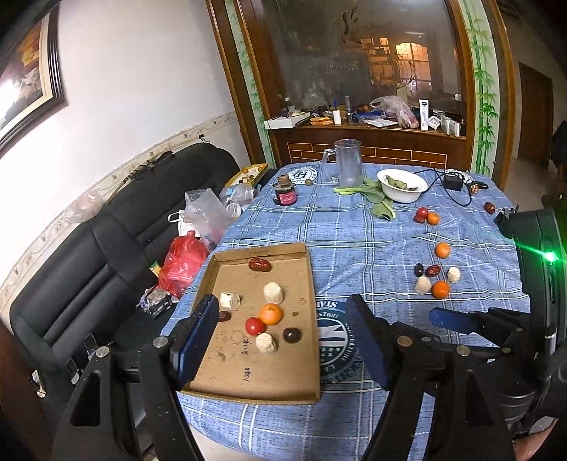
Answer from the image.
Next, the distance between the black sofa at column 106, row 248 and pixel column 323, row 354. About 108.2 cm apart.
Less than 10 cm between the lens and pixel column 231, row 381? Yes or no? No
Would pixel column 341, row 134 be farther from the viewpoint than the black sofa at column 106, row 248? Yes or no? Yes
Give me the depth of pixel column 217, row 266. I'd estimate 46.6 cm.
